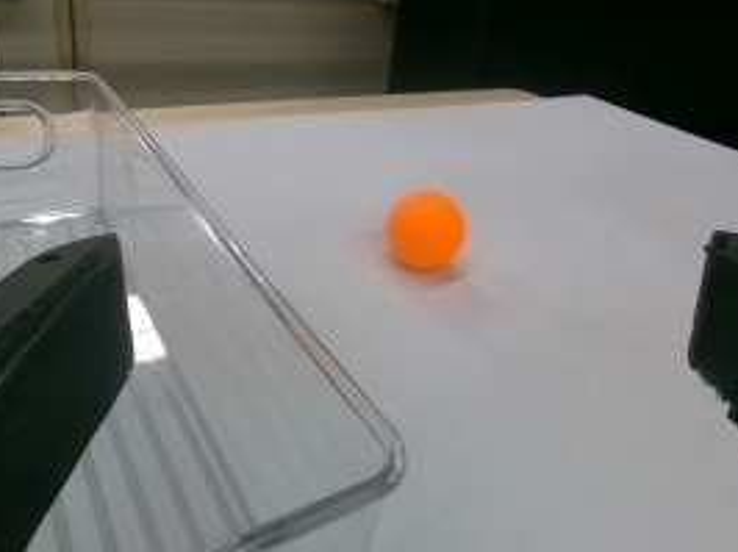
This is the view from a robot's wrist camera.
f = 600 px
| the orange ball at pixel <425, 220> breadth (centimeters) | 3.8 |
